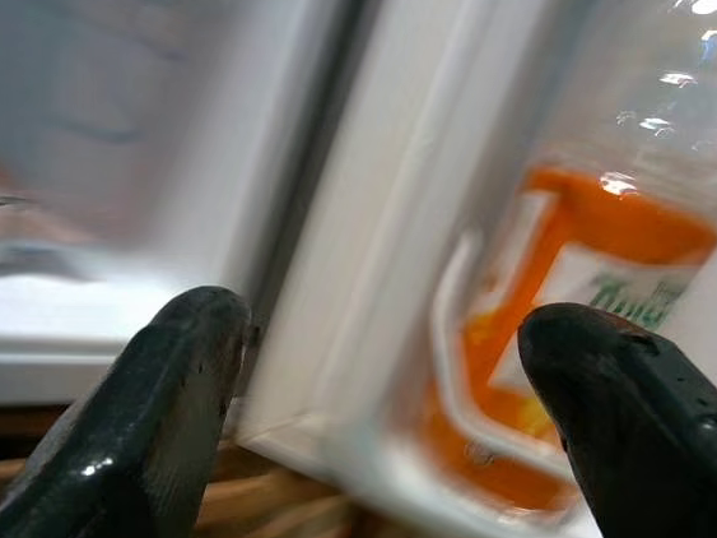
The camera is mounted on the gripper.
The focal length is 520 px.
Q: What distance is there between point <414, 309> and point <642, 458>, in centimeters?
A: About 7.8 cm apart.
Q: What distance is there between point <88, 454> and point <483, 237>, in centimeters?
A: About 11.2 cm apart.
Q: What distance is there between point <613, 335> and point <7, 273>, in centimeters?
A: About 27.4 cm apart.
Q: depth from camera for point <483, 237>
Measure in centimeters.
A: 14.2 cm.
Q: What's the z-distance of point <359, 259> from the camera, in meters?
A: I'd estimate 0.187 m.
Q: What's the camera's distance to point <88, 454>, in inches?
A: Point <88, 454> sits about 2.1 in away.
